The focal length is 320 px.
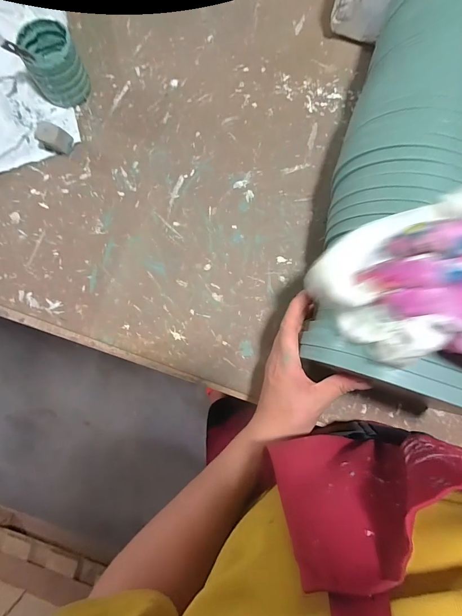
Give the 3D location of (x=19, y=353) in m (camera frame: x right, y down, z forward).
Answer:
(-0.857, 0.186, 1.300)

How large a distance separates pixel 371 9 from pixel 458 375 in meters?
0.441

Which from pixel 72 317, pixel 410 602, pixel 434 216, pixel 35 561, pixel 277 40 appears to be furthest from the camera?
pixel 35 561

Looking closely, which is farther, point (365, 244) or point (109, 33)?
point (109, 33)

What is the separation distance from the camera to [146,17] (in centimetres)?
44.5

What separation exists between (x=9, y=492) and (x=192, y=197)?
5.159 ft

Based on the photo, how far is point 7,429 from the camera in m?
1.341

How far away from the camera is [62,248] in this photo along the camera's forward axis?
41.1cm

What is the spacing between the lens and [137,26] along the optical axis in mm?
446

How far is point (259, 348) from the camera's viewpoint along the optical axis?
38.9 centimetres

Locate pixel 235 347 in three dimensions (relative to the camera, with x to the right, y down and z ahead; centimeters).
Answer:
(0.5, 4.8, 39.0)

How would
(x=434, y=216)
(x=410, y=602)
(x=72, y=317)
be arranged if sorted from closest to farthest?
(x=410, y=602)
(x=434, y=216)
(x=72, y=317)

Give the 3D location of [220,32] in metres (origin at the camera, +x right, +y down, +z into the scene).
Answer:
(-0.014, -0.382, 0.445)

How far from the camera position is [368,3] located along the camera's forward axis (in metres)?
0.385

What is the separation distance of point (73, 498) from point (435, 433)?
1482 mm

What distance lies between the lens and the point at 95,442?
1.374 metres

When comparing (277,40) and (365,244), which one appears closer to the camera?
(365,244)

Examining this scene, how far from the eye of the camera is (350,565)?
0.506ft

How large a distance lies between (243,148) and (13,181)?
305 millimetres

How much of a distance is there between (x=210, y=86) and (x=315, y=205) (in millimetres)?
219

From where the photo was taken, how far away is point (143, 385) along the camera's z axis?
54.06 inches

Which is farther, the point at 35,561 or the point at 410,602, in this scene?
the point at 35,561

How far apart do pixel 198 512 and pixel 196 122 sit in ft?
1.482
